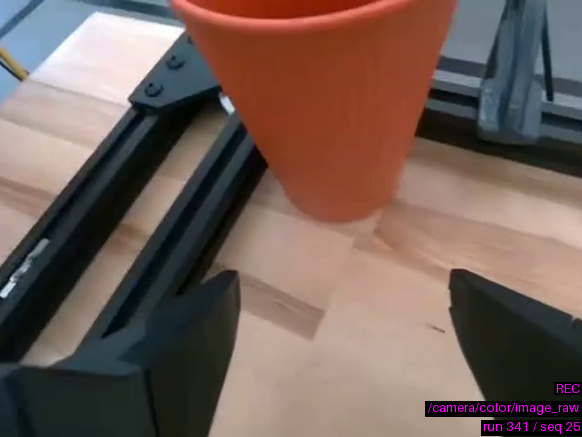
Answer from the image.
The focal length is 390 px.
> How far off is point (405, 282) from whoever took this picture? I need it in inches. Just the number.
6.1
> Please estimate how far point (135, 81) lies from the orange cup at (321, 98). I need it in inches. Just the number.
7.4
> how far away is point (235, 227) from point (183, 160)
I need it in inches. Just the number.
2.0
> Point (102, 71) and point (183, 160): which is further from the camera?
point (102, 71)
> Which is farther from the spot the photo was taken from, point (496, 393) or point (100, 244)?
point (100, 244)
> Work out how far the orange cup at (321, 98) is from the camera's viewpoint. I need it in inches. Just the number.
3.9
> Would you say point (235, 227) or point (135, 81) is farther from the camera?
point (135, 81)
